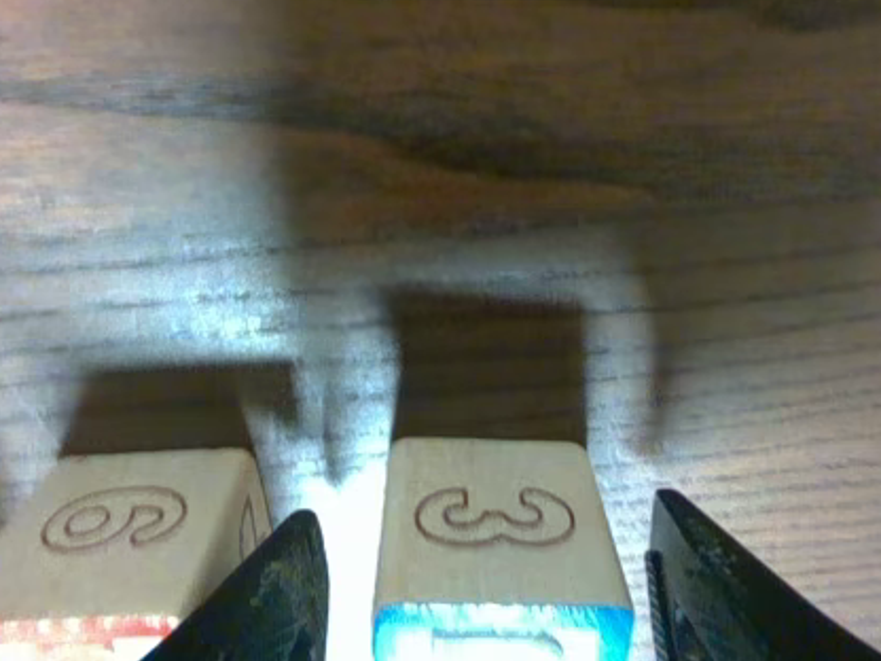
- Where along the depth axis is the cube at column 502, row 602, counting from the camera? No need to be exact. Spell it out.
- Eight centimetres.
